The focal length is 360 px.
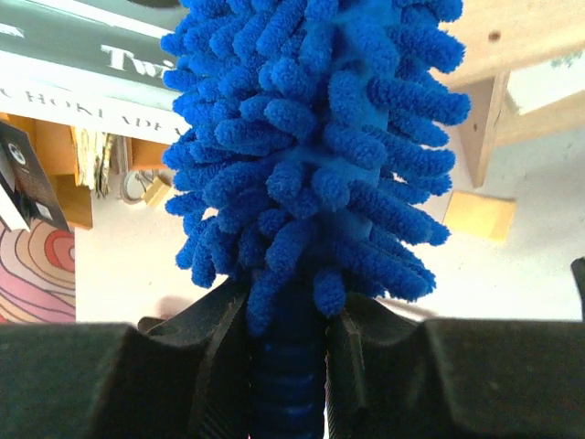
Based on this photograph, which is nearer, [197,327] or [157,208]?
[197,327]

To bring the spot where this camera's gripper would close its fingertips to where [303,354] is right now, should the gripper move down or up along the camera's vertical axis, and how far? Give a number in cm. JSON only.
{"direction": "down", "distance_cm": 2.0}

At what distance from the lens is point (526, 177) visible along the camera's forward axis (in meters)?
0.46

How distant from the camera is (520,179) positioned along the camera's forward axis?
460 mm

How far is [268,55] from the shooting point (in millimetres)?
97

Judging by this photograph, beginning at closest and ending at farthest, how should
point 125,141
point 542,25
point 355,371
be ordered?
point 355,371
point 542,25
point 125,141

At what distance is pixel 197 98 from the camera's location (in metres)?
0.11

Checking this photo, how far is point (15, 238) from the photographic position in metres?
0.69

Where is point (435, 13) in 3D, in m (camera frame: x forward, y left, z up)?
(0.105, -0.042, 0.061)

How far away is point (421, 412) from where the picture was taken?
45 millimetres

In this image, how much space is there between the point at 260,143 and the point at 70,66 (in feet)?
0.46

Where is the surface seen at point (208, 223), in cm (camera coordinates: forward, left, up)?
(11.3, 2.6, -0.1)

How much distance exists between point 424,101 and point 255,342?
7.9cm

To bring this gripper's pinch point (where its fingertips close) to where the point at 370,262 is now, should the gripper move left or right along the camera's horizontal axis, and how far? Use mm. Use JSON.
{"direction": "right", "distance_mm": 22}

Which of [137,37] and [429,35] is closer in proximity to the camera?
[429,35]

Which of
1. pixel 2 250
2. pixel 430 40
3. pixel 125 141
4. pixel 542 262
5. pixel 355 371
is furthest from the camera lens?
pixel 2 250

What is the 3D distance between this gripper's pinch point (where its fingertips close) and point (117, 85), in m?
0.13

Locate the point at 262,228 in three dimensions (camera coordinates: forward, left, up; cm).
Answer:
(10.0, 0.8, -0.3)

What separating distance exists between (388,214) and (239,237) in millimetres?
43

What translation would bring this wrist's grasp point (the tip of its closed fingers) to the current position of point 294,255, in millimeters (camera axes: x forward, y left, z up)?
(-56, -2, 8)

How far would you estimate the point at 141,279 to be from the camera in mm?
647

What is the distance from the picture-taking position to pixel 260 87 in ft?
0.33

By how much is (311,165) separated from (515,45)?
252 mm

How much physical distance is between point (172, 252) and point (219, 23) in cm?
57.6

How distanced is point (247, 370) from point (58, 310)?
0.79m

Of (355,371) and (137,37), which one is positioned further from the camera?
(137,37)

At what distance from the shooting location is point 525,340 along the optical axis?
0.03 m
